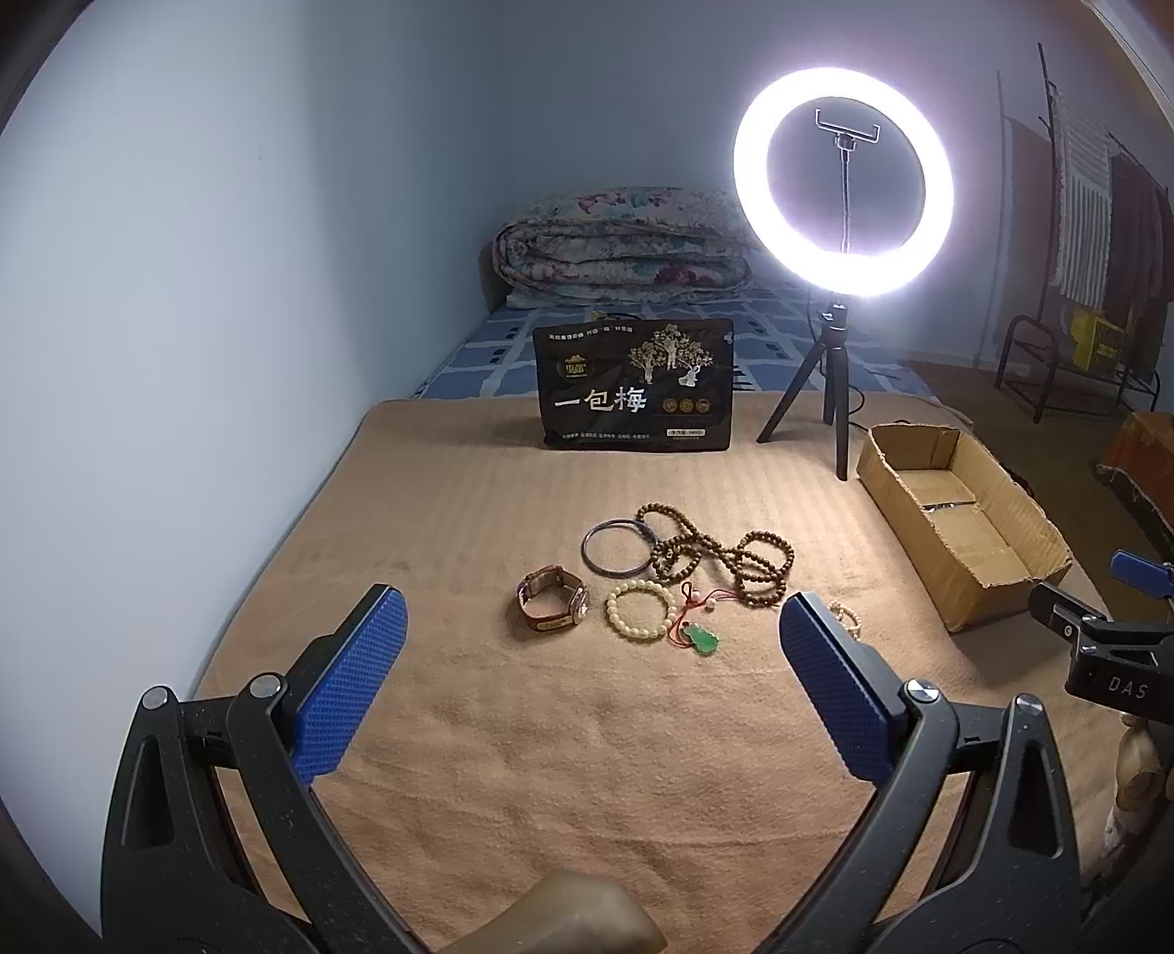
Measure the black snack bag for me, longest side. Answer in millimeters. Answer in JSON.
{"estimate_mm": 235}
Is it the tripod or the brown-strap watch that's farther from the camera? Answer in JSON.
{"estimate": "tripod"}
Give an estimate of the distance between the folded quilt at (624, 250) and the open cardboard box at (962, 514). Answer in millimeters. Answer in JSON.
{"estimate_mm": 1011}
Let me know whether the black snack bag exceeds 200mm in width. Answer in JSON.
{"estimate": false}
